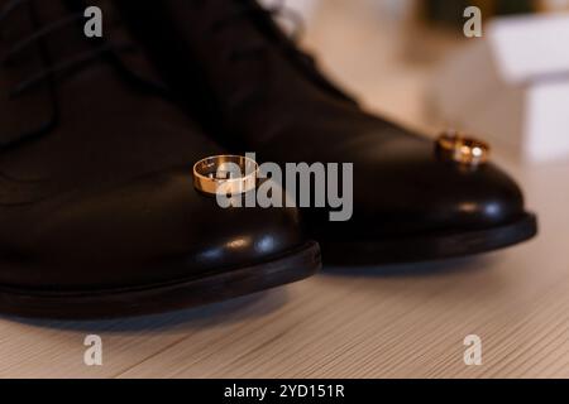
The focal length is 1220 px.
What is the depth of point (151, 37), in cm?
52.9
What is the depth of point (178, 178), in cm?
41.4
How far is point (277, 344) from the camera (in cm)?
41.4
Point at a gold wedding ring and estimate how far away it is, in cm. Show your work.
Location: (225, 174)
Endpoints: (194, 177), (257, 173)
Size in the image = √((257 - 194)² + (177 - 173)²) = 63 px
Actual size ≈ 2.1 cm
Depth = focal length · actual size / size in the image = 1220 · 2.1 / 63 = 40.7 cm
